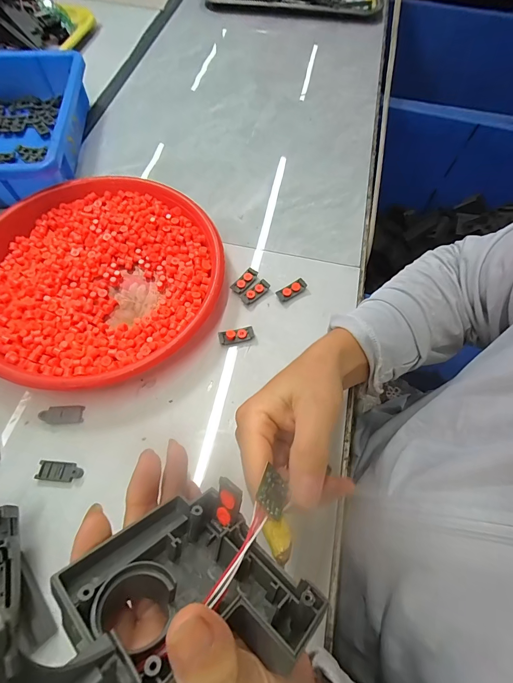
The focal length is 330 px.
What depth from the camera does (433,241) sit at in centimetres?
80.3

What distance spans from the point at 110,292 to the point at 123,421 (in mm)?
138

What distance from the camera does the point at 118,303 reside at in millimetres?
346

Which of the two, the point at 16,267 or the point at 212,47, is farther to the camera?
the point at 212,47

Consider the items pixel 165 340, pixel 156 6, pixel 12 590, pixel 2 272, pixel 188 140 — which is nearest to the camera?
pixel 12 590

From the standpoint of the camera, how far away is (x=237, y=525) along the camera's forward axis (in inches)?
6.31

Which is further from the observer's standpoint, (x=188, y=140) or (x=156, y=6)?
(x=156, y=6)

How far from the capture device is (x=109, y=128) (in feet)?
1.578

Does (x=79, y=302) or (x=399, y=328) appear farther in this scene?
(x=79, y=302)

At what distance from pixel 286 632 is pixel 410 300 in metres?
0.248

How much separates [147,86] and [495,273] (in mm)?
578

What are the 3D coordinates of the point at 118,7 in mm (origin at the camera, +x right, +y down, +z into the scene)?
(-269, -652, 646)

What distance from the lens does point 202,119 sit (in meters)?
0.497

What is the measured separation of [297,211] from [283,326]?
169mm

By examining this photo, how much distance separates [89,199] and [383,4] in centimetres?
71.2

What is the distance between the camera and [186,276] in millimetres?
345

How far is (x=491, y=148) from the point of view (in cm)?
68.5

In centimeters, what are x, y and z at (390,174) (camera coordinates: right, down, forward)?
(31.7, -39.4, 77.9)

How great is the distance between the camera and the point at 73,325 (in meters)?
0.318

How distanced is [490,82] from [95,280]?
1.333 meters

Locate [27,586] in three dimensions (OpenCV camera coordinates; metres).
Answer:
(-0.159, 0.171, 0.231)

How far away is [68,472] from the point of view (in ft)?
0.894

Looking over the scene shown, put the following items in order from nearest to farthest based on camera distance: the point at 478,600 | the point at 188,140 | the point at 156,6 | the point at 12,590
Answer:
the point at 478,600 < the point at 12,590 < the point at 188,140 < the point at 156,6
